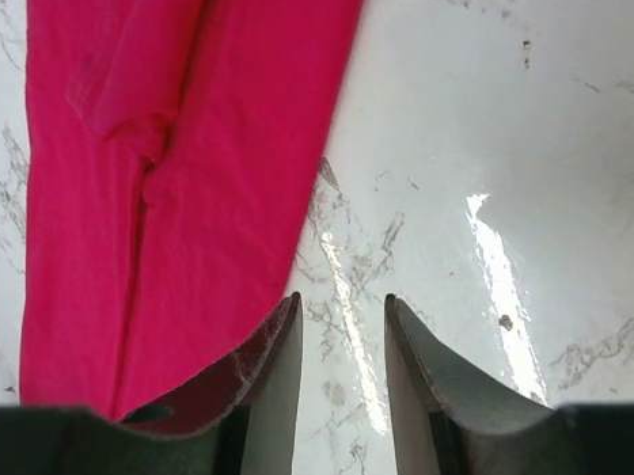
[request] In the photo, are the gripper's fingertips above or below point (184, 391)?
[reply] above
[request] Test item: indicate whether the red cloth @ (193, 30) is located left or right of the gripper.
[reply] left
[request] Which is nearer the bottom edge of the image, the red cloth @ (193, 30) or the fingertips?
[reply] the fingertips
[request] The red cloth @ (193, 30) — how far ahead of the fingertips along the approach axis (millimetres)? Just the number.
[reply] 144
